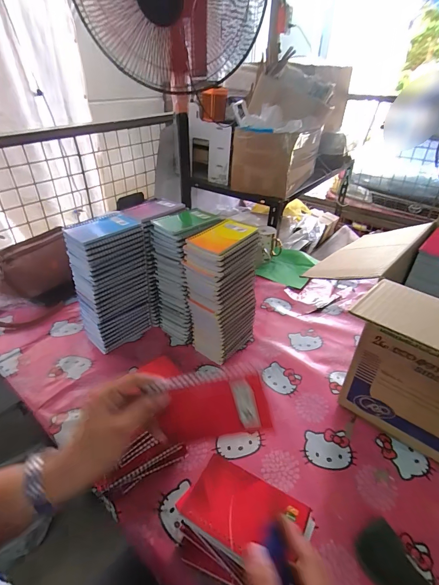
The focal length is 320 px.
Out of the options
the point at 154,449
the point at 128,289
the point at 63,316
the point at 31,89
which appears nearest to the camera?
the point at 154,449

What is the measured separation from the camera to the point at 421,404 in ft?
1.646

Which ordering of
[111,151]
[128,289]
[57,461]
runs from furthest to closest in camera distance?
[111,151] → [128,289] → [57,461]

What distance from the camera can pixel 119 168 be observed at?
3.833ft

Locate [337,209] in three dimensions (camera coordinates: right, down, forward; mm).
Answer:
(675, -475, 1819)

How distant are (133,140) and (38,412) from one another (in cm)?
98.7

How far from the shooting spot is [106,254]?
624mm

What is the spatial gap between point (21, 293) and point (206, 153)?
836 mm

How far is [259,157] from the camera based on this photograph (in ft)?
3.563

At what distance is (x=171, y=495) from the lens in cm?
49.1

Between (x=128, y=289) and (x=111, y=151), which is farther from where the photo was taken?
(x=111, y=151)

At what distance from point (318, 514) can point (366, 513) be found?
0.236 ft

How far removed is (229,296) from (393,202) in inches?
60.09

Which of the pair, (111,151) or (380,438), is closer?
(380,438)

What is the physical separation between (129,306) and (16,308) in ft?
1.148

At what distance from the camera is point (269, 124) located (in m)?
1.025

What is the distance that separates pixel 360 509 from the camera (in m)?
0.479

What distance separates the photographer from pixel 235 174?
119.4cm

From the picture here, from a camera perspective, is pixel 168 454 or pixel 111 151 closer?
pixel 168 454

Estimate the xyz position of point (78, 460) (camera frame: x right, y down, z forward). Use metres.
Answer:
(-0.141, 0.167, 0.313)

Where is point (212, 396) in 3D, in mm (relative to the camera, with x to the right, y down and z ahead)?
(-8, 116, 353)

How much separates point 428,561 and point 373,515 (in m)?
0.076

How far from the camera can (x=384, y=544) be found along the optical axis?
43.2 cm
